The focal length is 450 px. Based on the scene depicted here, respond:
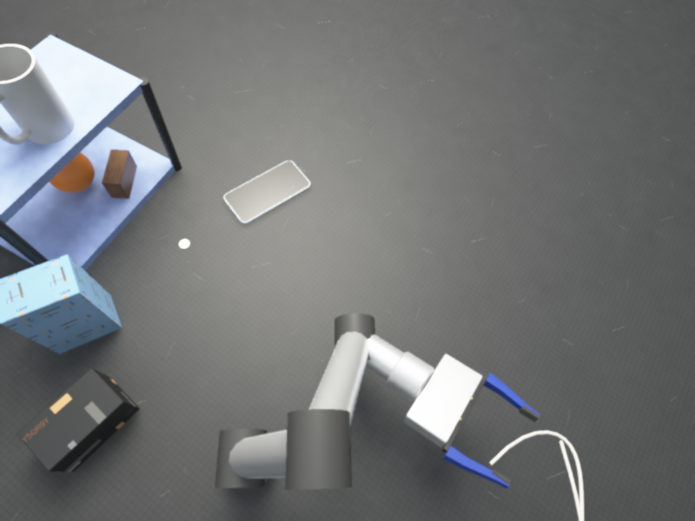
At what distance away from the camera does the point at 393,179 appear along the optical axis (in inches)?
36.27

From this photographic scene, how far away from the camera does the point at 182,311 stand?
2.509 ft

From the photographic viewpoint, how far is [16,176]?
0.60 meters

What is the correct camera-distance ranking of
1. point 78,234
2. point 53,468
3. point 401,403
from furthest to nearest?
point 78,234 → point 401,403 → point 53,468

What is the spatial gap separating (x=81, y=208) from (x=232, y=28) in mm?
557

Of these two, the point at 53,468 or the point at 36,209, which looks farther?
the point at 36,209

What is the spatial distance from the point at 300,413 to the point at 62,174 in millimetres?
629

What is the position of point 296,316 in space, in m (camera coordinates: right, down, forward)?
(-0.087, 0.096, 0.779)

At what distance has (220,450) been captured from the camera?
0.56 metres

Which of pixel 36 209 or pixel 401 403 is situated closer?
pixel 401 403

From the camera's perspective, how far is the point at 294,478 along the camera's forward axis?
39.5 cm

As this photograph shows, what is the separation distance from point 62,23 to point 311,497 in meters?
1.11

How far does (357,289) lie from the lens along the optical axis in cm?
81.1

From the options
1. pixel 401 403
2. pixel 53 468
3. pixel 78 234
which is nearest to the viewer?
pixel 53 468

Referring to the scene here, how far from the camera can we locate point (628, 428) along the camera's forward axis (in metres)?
0.75

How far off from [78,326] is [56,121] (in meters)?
0.29

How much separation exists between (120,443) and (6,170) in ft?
1.35

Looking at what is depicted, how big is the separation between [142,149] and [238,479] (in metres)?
0.64

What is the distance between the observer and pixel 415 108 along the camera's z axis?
3.310 feet

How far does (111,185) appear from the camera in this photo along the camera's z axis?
0.79 m

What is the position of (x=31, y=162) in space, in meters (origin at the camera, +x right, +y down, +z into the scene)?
(-0.425, -0.131, 0.612)

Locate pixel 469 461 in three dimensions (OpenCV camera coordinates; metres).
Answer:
(0.150, 0.247, 0.559)
